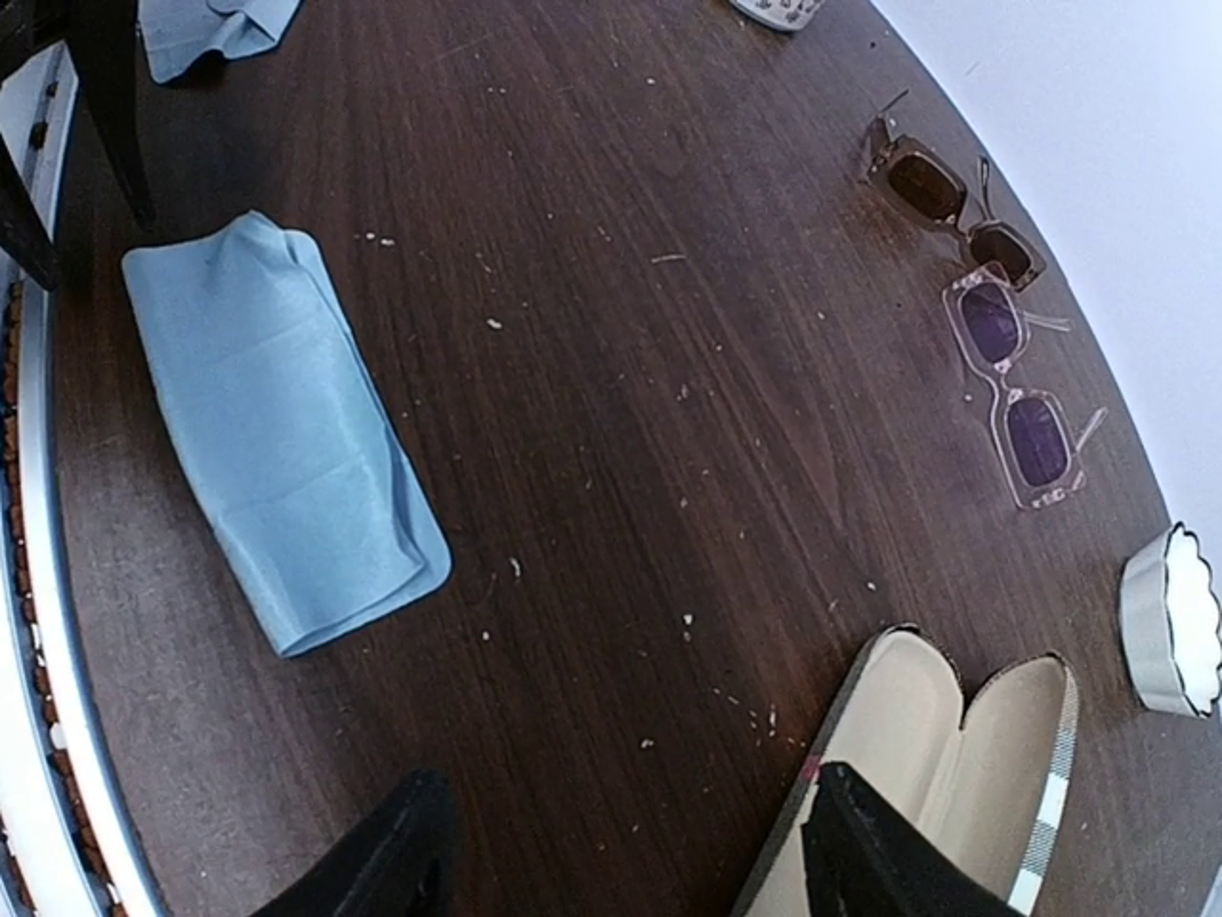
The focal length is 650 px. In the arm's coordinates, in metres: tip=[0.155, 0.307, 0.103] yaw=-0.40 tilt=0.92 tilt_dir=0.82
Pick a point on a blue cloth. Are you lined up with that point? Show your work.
Blue cloth: pixel (291, 453)
Going straight down, the gripper lands at: (498, 767)
Gap right in the picture ≈ -0.069 m
Gap up in the picture ≈ 0.085 m
Picture right, in the arm's axes = (cos(yaw), sin(yaw)) = (cos(-0.40), sin(-0.40)) = (0.921, -0.389)
Picture up, in the arm's axes = (-sin(yaw), cos(yaw)) = (0.389, 0.921)
Move = gap right × picture right + gap up × picture up = -0.069 × (0.921, -0.389) + 0.085 × (0.389, 0.921) = (-0.030, 0.105) m
Goal = tip + move = (0.155, 0.307) + (-0.030, 0.105) = (0.125, 0.412) m
Length of the move = √((-0.030)² + 0.105²) = 0.109 m
Lined up (within 0.02 m)? 0.109 ≥ 0.02, so no
